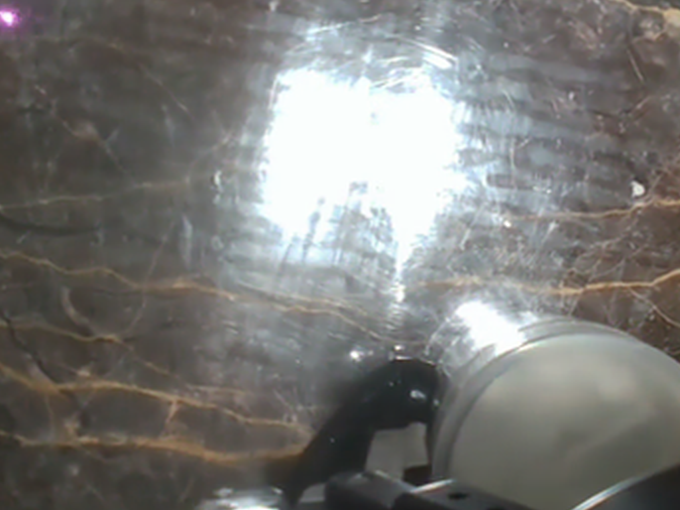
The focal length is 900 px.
<question>How distant is the surface at 591,399 from the surface at 90,44 in inches? Answer in JSON.</question>
<answer>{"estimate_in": 7.0}</answer>
<question>Tell me whether the surface at 38,52 is closer to the camera than the surface at 591,399. Answer in JSON.</question>
<answer>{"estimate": false}</answer>
<question>Can you tell how far the greyish-white round lid @ 599,411 is from the camera in inches? Answer in JSON.</question>
<answer>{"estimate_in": 7.7}</answer>
<question>Roughly how far is the surface at 407,72 from the greyish-white round lid @ 599,411 in the actual scene in inches? Answer in JSON.</question>
<answer>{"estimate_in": 4.8}</answer>
<question>From where this photo was taken, how far away is the surface at 407,72 in inches? Answer in JSON.</question>
<answer>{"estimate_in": 10.6}</answer>
